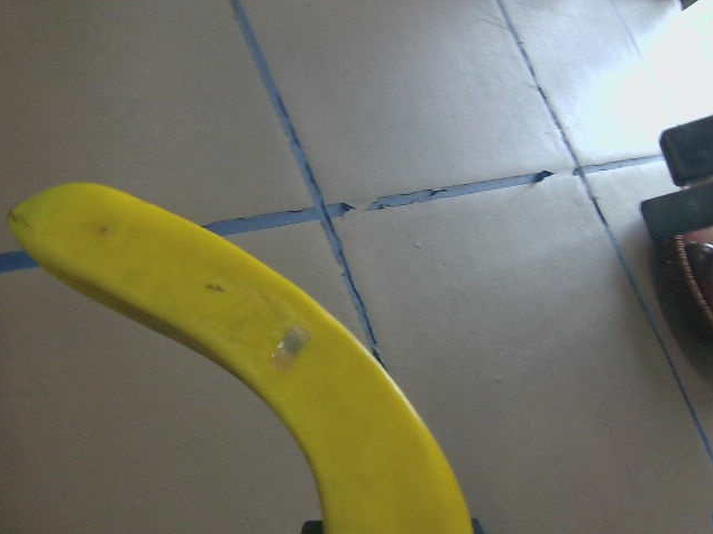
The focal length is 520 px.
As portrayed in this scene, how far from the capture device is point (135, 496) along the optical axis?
254mm

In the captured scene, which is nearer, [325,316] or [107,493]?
[325,316]

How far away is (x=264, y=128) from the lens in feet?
1.232

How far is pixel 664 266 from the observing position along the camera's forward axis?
648 millimetres

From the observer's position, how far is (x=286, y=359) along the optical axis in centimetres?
12.9

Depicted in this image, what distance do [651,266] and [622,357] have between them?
0.170 m

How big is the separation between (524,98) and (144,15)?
16.83 inches

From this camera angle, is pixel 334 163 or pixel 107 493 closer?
pixel 107 493

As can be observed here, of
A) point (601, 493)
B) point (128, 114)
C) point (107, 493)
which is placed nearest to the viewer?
point (107, 493)

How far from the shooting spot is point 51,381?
25.0 centimetres

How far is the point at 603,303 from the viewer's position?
1.826 ft

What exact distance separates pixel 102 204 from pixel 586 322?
491 millimetres

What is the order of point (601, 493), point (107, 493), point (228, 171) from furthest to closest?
point (601, 493)
point (228, 171)
point (107, 493)

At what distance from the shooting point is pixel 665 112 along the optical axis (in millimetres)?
870

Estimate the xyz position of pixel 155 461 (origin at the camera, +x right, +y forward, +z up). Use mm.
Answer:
(-102, 264, -99)

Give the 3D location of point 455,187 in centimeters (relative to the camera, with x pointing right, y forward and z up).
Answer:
(9.1, 48.0, 7.3)

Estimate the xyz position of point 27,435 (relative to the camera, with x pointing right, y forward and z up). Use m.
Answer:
(-0.151, 0.238, -0.077)

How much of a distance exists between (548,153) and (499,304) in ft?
0.770

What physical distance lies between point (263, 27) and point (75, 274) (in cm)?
32.7

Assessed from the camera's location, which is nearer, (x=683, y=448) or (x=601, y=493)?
(x=601, y=493)

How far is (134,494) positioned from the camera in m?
0.254

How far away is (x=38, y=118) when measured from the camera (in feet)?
0.945

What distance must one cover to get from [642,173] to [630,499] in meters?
0.457
